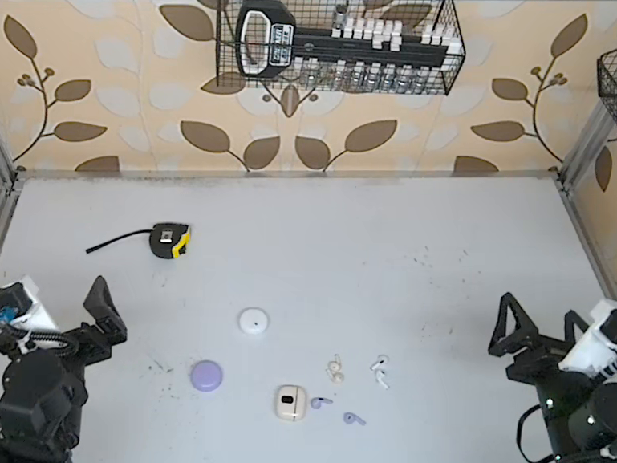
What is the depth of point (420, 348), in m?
0.975
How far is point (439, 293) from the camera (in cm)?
105.0
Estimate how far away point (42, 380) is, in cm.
55.7
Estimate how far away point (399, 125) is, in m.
1.172
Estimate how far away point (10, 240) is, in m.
1.137
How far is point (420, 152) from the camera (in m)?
1.218
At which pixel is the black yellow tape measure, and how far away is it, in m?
(165, 240), 1.077 m
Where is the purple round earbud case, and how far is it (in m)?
(205, 375), 0.940 m
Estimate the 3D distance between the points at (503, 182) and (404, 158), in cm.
21.1
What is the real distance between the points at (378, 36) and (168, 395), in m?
0.621
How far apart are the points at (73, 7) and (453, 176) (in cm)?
80.7
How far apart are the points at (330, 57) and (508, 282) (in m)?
0.534
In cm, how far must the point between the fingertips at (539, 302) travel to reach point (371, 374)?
29.5
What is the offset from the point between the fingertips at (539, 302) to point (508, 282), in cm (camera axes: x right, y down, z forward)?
10.3, 0.0, 32.8
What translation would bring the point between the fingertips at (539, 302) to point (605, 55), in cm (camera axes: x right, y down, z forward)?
14.9, -34.5, 11.0
